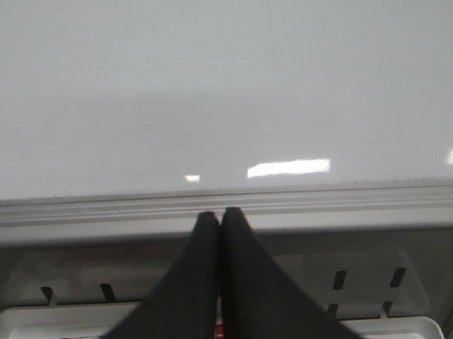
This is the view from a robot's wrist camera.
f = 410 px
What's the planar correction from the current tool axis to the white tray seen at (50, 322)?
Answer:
left: 11.9 centimeters, then down: 16.0 centimeters
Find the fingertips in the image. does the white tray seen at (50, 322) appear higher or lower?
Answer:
lower
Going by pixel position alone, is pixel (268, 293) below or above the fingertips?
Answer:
below
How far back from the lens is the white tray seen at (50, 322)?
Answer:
~29.3 centimeters
